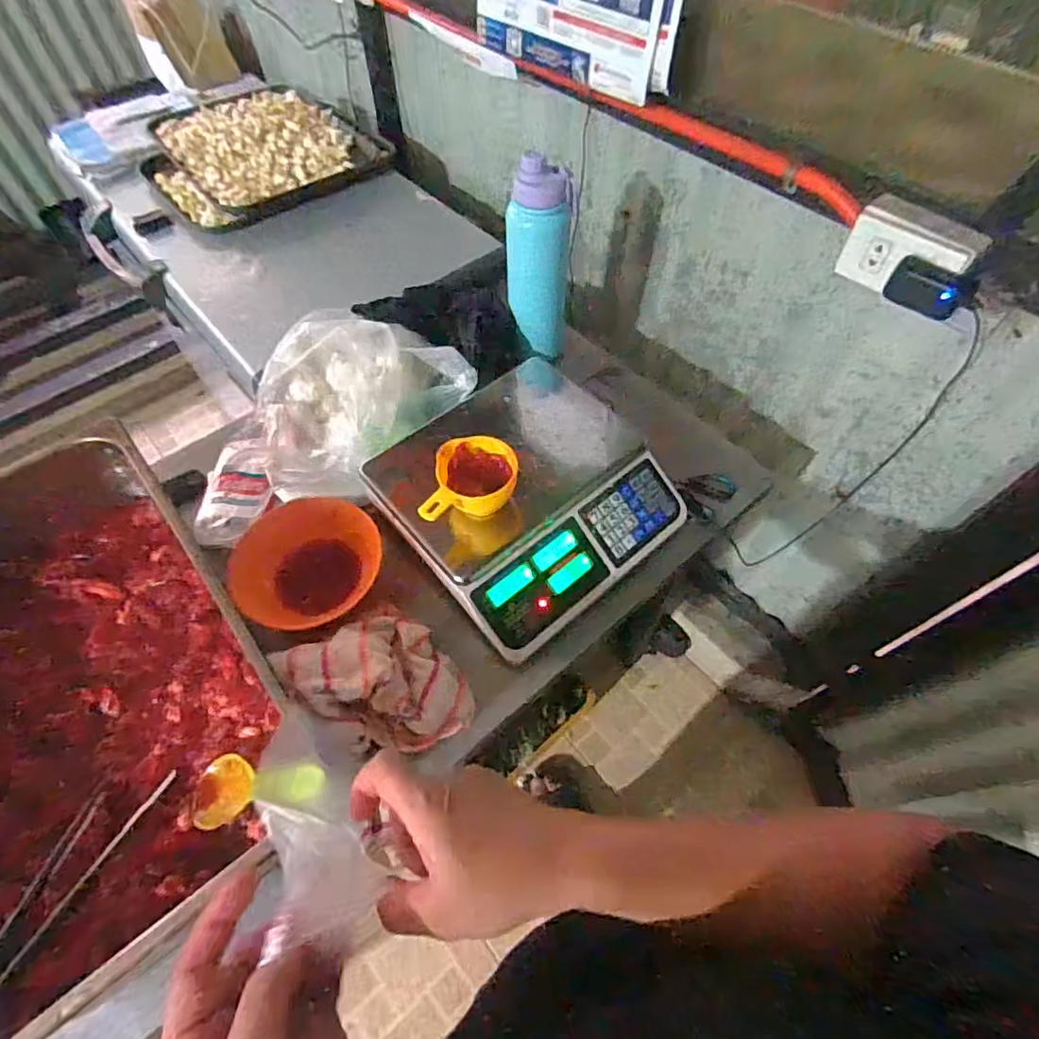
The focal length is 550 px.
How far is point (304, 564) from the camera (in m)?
0.65
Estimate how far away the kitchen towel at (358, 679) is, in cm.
57.2
